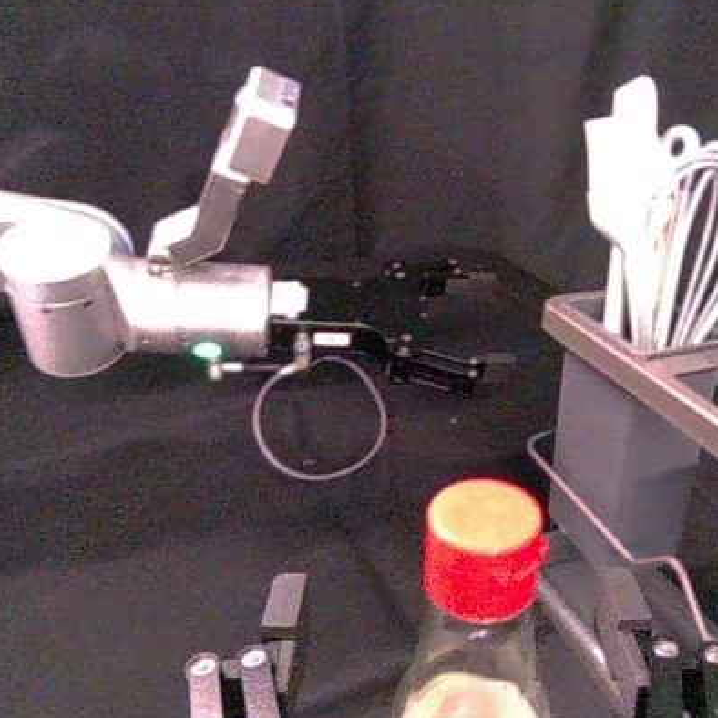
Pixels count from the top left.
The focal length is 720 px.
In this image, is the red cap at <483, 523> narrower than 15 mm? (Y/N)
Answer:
N
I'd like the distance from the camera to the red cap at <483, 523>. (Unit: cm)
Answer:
18.0
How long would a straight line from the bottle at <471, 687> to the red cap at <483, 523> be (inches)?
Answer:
1.8
